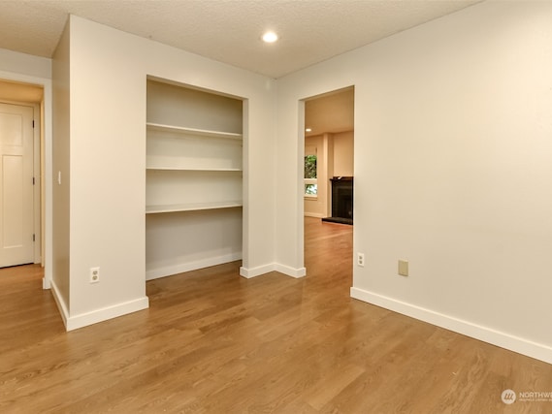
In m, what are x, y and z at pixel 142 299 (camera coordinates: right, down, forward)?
(-1.15, 0.79, 2.69)

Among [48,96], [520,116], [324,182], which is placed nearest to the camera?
[520,116]

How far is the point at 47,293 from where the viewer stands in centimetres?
299

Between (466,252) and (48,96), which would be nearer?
(466,252)

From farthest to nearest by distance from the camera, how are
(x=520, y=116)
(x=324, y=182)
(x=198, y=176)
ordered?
(x=324, y=182) → (x=198, y=176) → (x=520, y=116)

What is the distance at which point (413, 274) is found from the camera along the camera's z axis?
2.64 metres

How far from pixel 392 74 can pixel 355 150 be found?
687 millimetres

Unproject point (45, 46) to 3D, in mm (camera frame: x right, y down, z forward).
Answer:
(-2046, -1425, 2747)

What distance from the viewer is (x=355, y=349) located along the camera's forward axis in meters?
2.11

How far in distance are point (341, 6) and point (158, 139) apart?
86.3 inches

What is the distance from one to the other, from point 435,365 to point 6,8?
3673 millimetres

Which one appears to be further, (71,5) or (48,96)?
(48,96)

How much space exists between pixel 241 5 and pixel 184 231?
245 cm

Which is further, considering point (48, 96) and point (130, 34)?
point (48, 96)

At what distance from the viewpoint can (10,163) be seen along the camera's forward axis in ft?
12.5

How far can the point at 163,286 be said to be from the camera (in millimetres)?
3250

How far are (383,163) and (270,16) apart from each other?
4.82 ft

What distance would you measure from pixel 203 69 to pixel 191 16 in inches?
29.8

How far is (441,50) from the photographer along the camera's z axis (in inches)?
95.2

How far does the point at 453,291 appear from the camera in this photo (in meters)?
2.42

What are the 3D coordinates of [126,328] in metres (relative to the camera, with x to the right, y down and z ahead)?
(-1.11, 0.90, 2.33)

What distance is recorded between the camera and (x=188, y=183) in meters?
3.73

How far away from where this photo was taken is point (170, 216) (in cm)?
364
